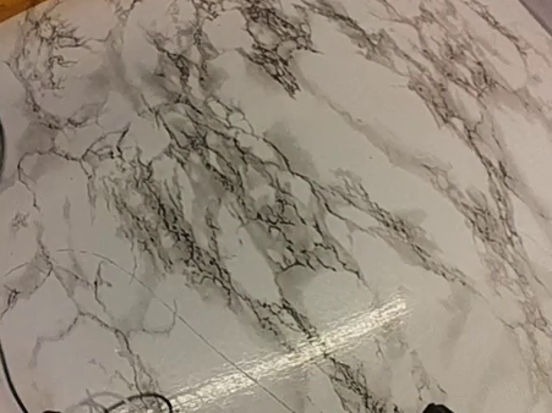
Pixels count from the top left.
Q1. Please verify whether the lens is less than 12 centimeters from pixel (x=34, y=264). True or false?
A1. false

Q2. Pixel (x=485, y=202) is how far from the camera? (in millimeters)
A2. 294

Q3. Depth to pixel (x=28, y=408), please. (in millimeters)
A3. 225

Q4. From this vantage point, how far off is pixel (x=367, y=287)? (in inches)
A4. 10.5

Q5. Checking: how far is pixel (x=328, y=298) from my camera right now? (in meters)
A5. 0.263

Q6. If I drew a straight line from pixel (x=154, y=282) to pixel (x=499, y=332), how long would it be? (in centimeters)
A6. 23.7

